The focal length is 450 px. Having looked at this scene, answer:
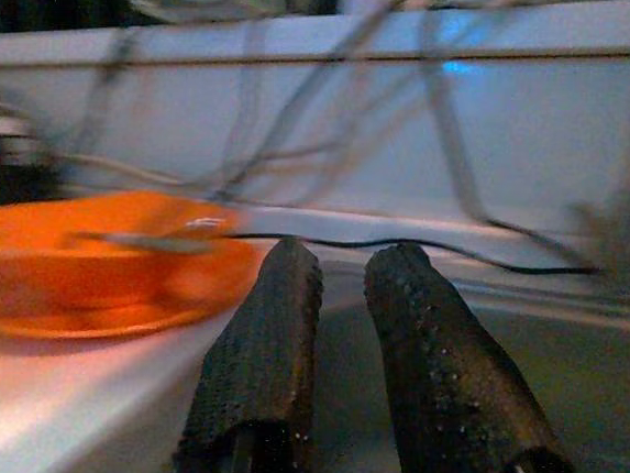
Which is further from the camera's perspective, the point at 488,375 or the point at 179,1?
the point at 179,1

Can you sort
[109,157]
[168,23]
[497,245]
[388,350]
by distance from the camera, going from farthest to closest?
[109,157] → [168,23] → [497,245] → [388,350]

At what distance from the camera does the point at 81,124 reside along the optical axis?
58.7 cm

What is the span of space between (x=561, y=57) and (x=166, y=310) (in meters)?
0.383

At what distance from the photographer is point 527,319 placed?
0.357 metres

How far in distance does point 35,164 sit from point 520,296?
610mm

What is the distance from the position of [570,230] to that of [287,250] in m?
0.391

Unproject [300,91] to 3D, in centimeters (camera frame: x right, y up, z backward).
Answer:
(-1.5, 14.9, -44.8)

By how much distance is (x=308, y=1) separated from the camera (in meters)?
0.496

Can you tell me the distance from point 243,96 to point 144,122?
0.150 meters

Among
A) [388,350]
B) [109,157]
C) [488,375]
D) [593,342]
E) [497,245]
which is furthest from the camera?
[109,157]

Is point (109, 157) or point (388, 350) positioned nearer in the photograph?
point (388, 350)

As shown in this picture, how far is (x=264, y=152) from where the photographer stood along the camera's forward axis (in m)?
0.484

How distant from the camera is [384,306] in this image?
0.090 meters

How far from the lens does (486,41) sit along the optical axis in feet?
1.233

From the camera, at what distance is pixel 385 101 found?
42.3 centimetres

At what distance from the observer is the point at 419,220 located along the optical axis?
1.502 feet

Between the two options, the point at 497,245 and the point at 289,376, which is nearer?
the point at 289,376

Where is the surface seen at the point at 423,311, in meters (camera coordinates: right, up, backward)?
(0.018, -0.013, -0.073)

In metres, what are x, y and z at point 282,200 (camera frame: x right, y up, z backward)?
(-0.038, 0.042, -0.507)

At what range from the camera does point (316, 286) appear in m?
0.086

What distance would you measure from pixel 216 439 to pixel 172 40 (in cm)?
52.4

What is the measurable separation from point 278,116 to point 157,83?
0.169m
